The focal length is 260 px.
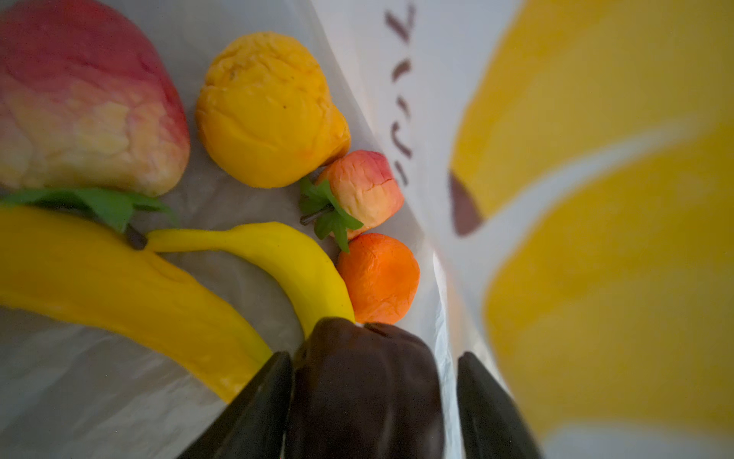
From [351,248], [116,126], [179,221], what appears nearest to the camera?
[116,126]

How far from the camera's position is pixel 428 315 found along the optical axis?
0.242 metres

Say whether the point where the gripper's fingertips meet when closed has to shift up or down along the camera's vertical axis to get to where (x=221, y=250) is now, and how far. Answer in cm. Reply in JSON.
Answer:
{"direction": "up", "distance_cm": 3.9}

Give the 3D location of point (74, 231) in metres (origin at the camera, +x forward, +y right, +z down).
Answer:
(0.080, -0.093, 0.003)

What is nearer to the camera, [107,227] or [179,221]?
[107,227]

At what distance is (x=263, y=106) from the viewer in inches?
3.83

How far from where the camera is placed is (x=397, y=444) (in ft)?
0.231

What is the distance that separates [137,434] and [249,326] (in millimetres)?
54

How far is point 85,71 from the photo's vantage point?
0.074 metres

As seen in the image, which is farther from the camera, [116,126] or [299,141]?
[299,141]

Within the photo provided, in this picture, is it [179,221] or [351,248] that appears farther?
[351,248]

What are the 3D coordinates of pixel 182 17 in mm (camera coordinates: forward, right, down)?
(127, -94, -95)

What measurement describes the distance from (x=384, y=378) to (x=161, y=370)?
10.2cm

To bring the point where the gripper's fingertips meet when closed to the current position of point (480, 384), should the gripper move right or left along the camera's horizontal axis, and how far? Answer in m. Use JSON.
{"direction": "right", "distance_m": 0.033}

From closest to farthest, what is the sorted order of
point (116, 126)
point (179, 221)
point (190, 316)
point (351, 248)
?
point (116, 126) < point (190, 316) < point (179, 221) < point (351, 248)

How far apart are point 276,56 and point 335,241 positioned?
0.099 metres

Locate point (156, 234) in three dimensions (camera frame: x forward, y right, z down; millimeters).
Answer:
(103, -87, 5)

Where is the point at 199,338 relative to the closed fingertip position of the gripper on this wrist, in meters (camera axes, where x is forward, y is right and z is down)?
(0.006, -0.066, -0.009)

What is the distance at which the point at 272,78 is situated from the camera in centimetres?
9.7

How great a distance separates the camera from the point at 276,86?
0.098 metres

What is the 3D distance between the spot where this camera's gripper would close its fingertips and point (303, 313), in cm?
5.2

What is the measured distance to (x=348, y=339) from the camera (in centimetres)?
8.5

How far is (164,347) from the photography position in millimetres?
93

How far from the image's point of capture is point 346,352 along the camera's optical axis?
0.264 ft

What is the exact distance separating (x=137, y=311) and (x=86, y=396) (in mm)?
42

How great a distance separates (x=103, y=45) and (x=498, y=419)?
0.151 m

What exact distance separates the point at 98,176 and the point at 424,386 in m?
0.117
